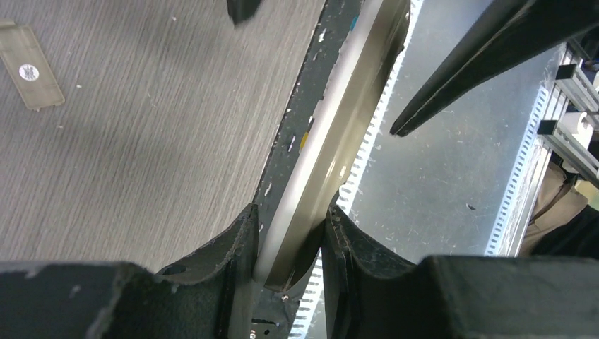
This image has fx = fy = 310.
distance from camera to the surface at (x=321, y=243)	0.123 meters
sensor-to-surface at (x=141, y=44) distance	0.253 meters
the surface at (x=351, y=187) vs the surface at (x=361, y=253) farther	The surface at (x=351, y=187)
viewer distance to the surface at (x=284, y=70)	0.318 meters
